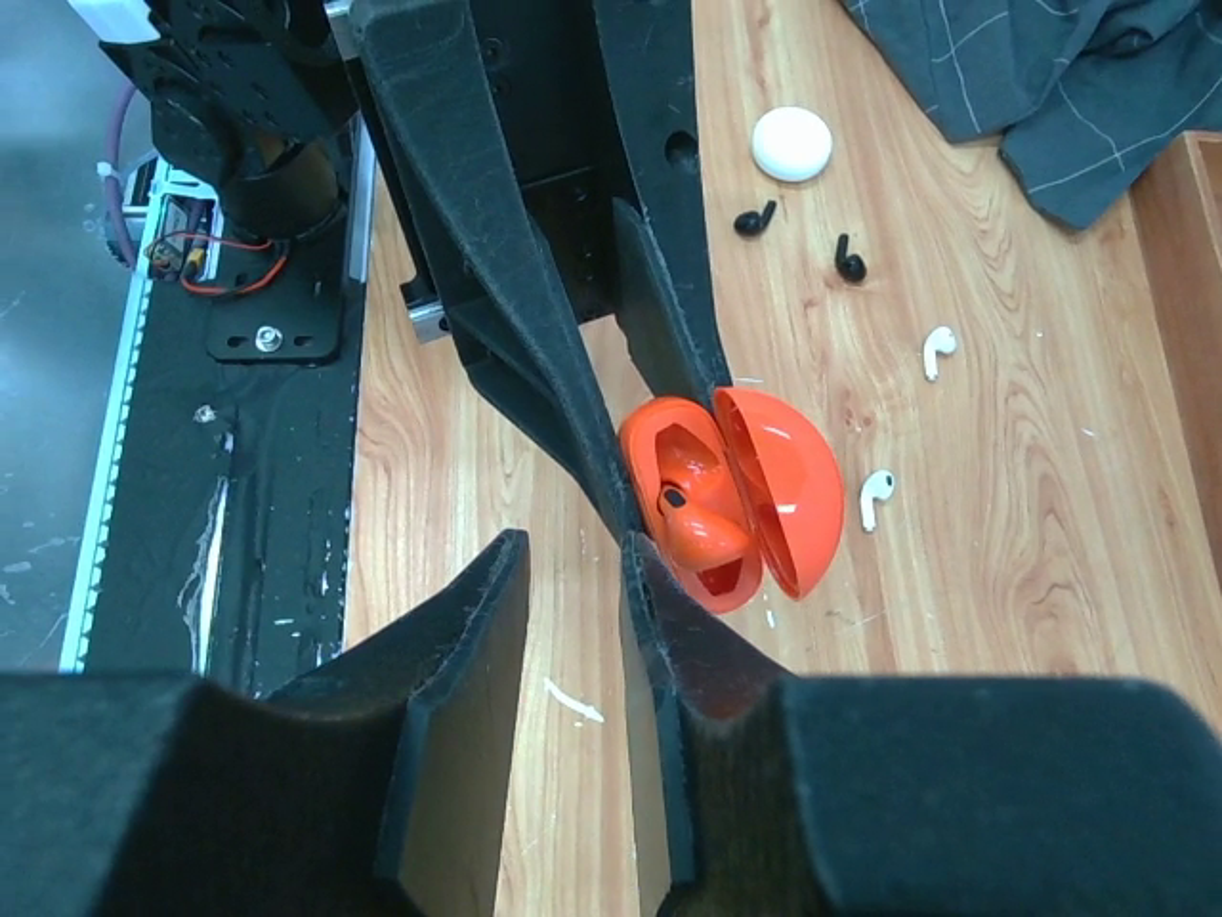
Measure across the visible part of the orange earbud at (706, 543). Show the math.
Actual size ≈ 1.8 cm
Edges: (661, 516), (735, 561)
Size in pixels = √((735 - 661)² + (561 - 516)²) = 87 px
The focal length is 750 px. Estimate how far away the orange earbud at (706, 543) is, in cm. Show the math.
Distance = focal length × actual size / size in pixels = 750 × 1.8 / 87 = 15.5 cm
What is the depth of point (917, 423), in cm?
41.5
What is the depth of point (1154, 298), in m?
0.452
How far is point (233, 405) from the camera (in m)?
0.390
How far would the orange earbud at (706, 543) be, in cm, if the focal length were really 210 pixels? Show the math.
Distance = focal length × actual size / size in pixels = 210 × 1.8 / 87 = 4.3 cm
